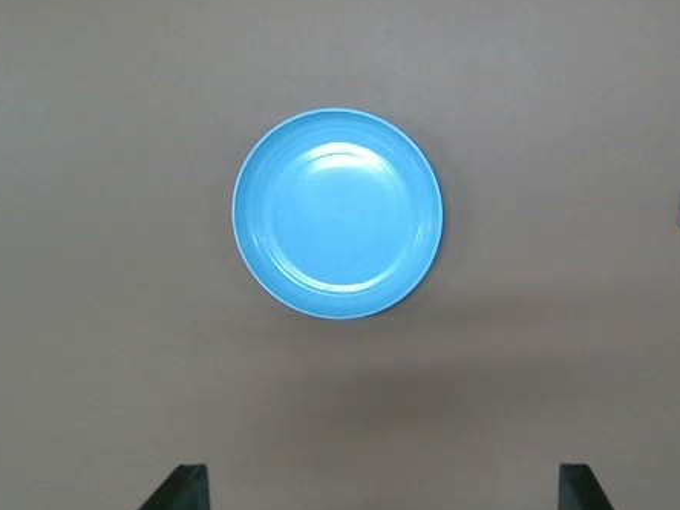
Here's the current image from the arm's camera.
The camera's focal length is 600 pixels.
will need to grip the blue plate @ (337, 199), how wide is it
19.7 centimeters
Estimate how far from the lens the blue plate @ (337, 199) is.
57.2 centimeters
